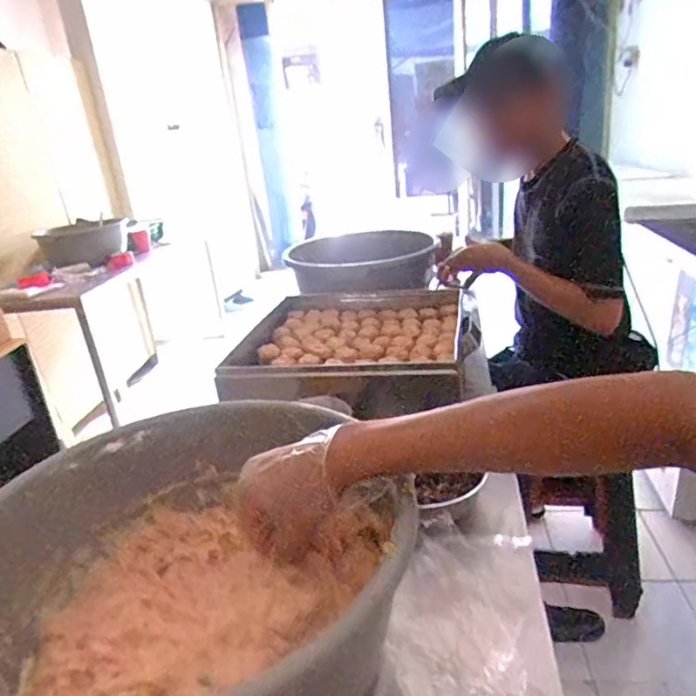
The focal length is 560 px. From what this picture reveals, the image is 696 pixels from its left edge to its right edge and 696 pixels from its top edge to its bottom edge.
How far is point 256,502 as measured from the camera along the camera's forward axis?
49.4 centimetres

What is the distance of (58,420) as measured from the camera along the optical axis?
2.534m

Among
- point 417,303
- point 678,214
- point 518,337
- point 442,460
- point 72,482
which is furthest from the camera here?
point 678,214

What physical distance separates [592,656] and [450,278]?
0.998 meters

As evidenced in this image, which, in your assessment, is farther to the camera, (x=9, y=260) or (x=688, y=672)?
(x=9, y=260)

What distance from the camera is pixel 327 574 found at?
0.510m

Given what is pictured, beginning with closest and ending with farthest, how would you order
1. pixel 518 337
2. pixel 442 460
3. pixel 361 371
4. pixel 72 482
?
1. pixel 442 460
2. pixel 72 482
3. pixel 361 371
4. pixel 518 337

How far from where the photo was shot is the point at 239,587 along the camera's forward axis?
480 mm

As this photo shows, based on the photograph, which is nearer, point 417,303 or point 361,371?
point 361,371

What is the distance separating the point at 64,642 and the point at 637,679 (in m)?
1.304

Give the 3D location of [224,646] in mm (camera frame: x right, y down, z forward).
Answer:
(-92, 223, 418)

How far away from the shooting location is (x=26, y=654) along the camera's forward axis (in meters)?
0.484

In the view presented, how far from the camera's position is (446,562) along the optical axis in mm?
566

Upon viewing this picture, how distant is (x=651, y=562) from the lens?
1.671 m

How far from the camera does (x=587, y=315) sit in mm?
1218

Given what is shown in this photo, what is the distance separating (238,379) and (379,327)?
1.194ft

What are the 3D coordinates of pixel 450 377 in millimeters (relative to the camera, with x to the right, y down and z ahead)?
(155, 44, 845)

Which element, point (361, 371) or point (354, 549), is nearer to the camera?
point (354, 549)

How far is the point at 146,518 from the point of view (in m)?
0.616

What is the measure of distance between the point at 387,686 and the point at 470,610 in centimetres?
10.8

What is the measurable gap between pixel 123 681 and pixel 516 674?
0.305 m

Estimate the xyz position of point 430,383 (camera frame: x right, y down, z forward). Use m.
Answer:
(0.128, 0.055, 0.867)

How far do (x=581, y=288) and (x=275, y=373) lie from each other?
2.154 ft
